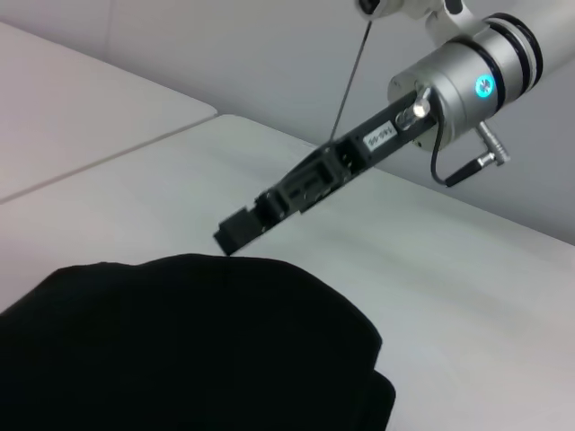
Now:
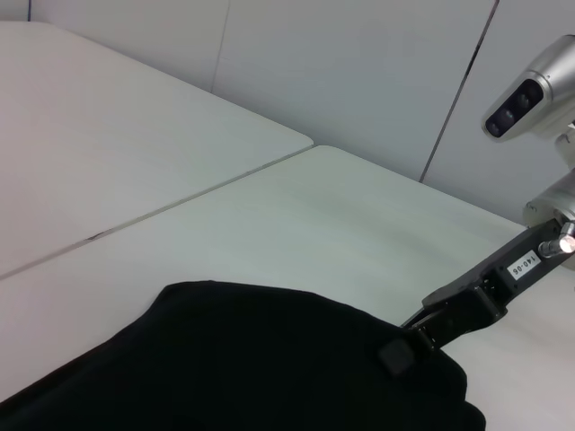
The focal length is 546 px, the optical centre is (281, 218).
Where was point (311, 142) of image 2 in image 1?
[214, 111]
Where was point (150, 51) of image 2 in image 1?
[34, 18]
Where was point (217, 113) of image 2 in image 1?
[111, 82]
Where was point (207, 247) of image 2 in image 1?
[94, 222]
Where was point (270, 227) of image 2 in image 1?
[167, 198]
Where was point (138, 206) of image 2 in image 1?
[13, 181]
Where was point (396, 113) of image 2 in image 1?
[299, 79]
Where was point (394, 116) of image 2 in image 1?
[298, 82]
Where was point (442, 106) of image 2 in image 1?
[344, 70]
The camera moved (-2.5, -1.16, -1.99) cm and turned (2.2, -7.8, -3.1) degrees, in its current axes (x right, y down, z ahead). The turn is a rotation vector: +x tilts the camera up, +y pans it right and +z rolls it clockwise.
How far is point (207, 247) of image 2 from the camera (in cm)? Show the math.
Match in image 1: (94, 222)
Lens distortion: small
With the camera's turn undone = (94, 222) rotated by (-2.2, 7.8, 3.1) degrees = (173, 235)
Shift in x = 173 - 207 = -34 px
Pixels from centre = 173 - 281 = -108 px
Depth = (focal length · move right - pixels from centre · move ahead) / shift = (546 · (-2.5) - (-108) · (-1.99)) / (-34) = (-1365 - 214.92) / (-34) = -1579.92 / (-34) = 46.5 cm
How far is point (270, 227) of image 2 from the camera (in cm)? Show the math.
Match in image 1: (167, 198)
Lens distortion: small
With the camera's turn undone = (167, 198) rotated by (-2.2, 7.8, 3.1) degrees = (244, 215)
Shift in x = 244 - 270 = -26 px
Pixels from centre = 244 - 281 = -37 px
Depth = (focal length · move right - pixels from centre · move ahead) / shift = (546 · (-2.5) - (-37) · (-1.99)) / (-26) = (-1365 - 73.63) / (-26) = -1438.63 / (-26) = 55.3 cm
